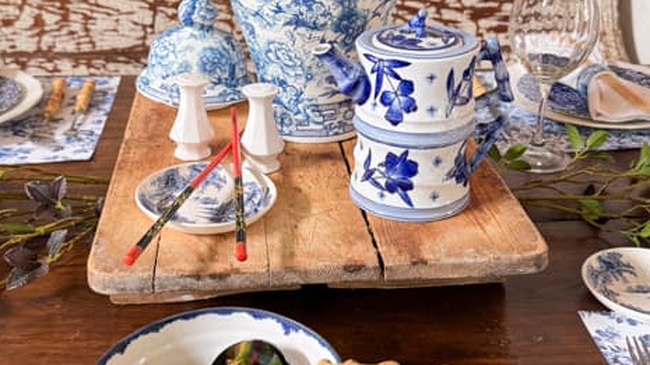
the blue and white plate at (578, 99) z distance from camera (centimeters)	148.8
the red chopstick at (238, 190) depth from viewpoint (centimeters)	110.5
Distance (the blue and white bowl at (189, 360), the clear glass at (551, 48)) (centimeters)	62.9
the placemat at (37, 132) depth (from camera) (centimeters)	143.7
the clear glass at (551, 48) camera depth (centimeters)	134.4
